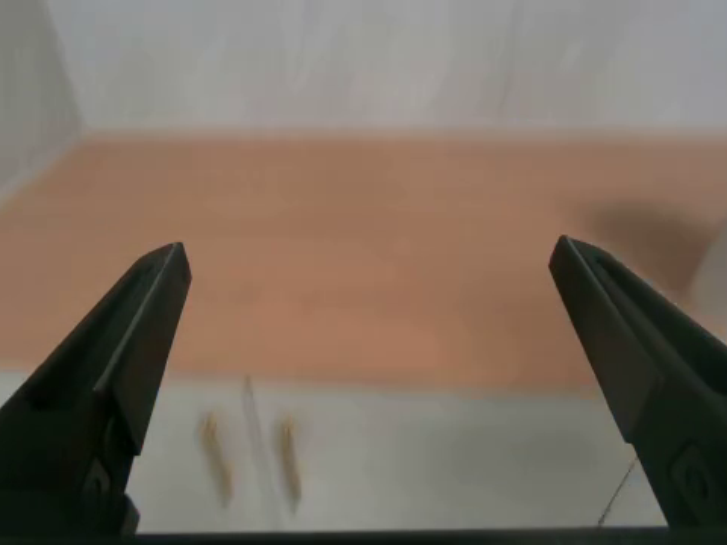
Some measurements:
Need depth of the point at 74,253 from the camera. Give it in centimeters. Approx. 56 cm.
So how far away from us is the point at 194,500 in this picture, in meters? Approx. 0.58 m.
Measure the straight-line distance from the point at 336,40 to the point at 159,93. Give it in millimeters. Approx. 334 mm.
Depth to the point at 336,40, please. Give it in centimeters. Approx. 80 cm.
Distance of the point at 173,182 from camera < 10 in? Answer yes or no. No.
